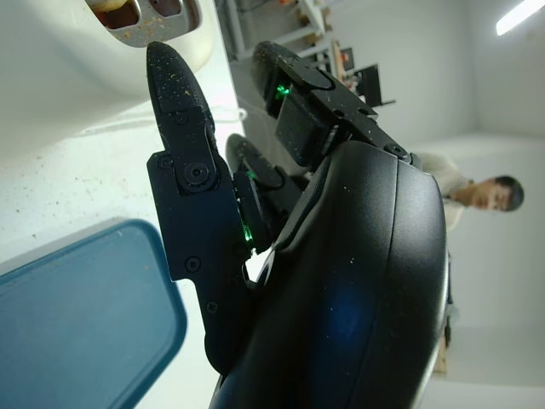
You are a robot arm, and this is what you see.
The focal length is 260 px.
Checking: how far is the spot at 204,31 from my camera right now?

154 mm

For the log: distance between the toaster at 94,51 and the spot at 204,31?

86 mm

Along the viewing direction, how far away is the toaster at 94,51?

89 mm

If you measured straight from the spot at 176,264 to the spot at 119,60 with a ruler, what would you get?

82 mm

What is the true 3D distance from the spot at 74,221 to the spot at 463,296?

3689 mm

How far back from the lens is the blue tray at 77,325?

217 mm

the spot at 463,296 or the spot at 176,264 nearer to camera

The spot at 176,264

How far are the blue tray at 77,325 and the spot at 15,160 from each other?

142 mm

